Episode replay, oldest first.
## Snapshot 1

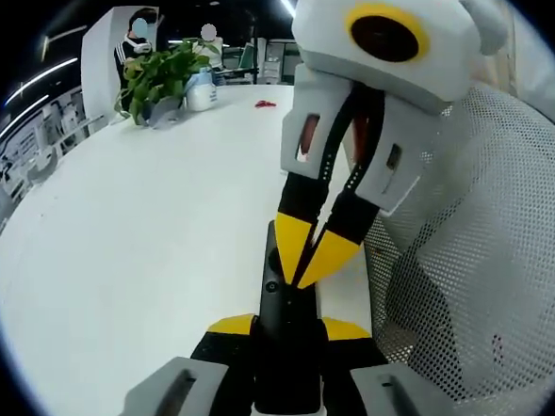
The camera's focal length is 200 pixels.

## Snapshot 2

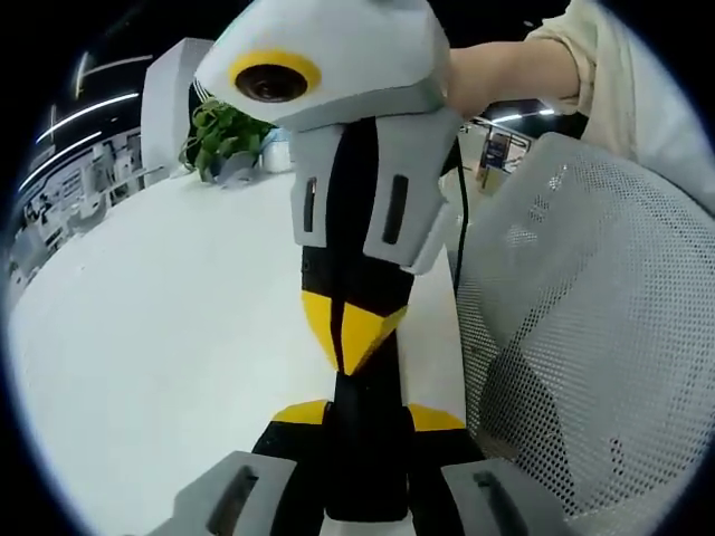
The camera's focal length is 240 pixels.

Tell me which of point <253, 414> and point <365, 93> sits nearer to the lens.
point <365, 93>

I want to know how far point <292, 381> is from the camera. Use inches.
5 inches

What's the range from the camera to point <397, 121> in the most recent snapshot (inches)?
3 inches

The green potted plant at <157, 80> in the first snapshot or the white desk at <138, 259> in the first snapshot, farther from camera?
the green potted plant

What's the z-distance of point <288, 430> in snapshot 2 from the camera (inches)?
3 inches

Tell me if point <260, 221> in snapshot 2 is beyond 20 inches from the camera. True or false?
false

